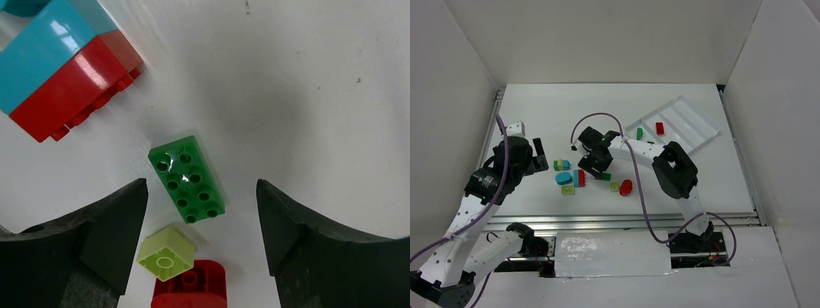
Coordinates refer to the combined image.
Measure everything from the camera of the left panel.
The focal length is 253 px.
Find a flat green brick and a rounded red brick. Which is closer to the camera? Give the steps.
Flat green brick: pixel (187, 180), depth ≈ 16.7 cm
Rounded red brick: pixel (189, 292), depth ≈ 19.6 cm
Comparison: 16.7 < 19.6
Closer: flat green brick
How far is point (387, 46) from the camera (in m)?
0.14
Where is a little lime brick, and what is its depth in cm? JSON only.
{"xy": [165, 261], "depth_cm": 19.6}
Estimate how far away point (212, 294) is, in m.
0.20
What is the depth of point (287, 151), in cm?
16.8
